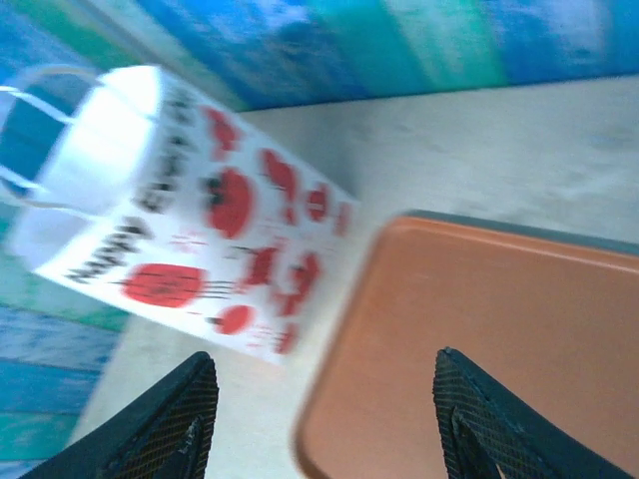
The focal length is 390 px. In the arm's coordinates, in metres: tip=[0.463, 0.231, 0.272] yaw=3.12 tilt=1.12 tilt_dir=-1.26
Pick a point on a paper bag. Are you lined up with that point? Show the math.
Paper bag: at (190, 230)
Where the gripper would land if it went straight down: (536, 432)
Gap right in the image ≈ -0.158 m
Gap up in the image ≈ 0.127 m
Image right, in the arm's axes = (cos(yaw), sin(yaw)) = (cos(3.12), sin(3.12)) = (-1.000, 0.022)
Image up, in the arm's axes = (-sin(yaw), cos(yaw)) = (-0.022, -1.000)
Move = gap right × image right + gap up × image up = -0.158 × (-1.000, 0.022) + 0.127 × (-0.022, -1.000) = (0.155, -0.130) m
New position = tip + move = (0.463, 0.231) + (0.155, -0.130) = (0.618, 0.101) m
Length of the move = √(0.155² + (-0.130)²) = 0.202 m
Lined up (within 0.02 m)? 0.202 ≥ 0.02, so no
